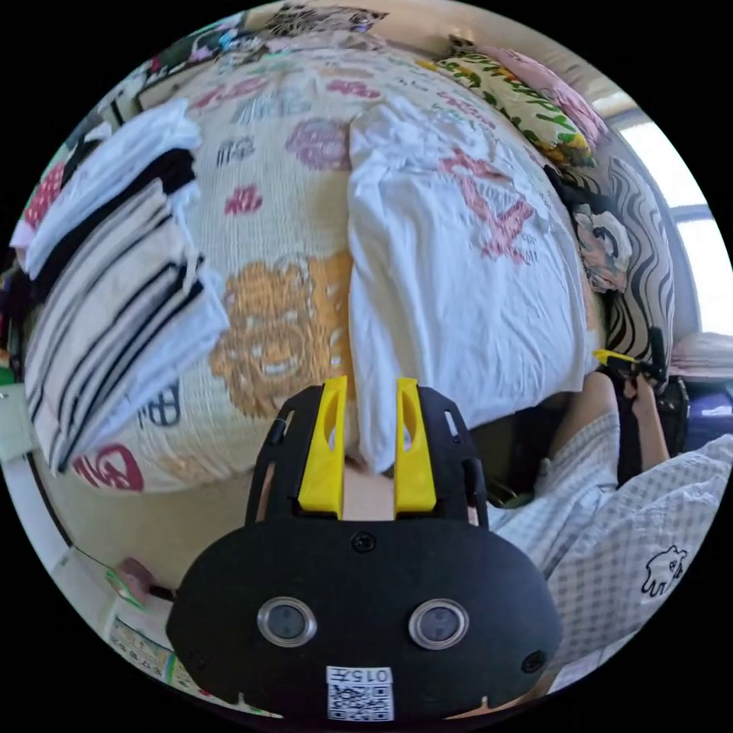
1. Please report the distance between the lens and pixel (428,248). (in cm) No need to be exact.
23 cm
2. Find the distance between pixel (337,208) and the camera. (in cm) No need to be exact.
20 cm
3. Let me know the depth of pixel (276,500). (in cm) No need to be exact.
6 cm
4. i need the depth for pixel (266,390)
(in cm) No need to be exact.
19 cm
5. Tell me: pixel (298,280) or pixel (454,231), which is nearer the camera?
pixel (298,280)
